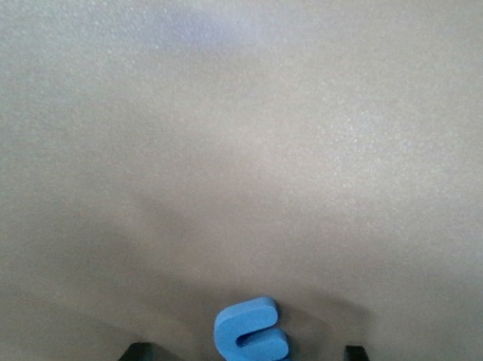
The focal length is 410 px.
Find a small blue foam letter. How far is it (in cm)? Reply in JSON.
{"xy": [254, 347], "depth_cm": 14.4}
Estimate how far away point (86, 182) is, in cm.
13.2
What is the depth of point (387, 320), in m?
0.154
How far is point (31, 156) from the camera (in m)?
0.128
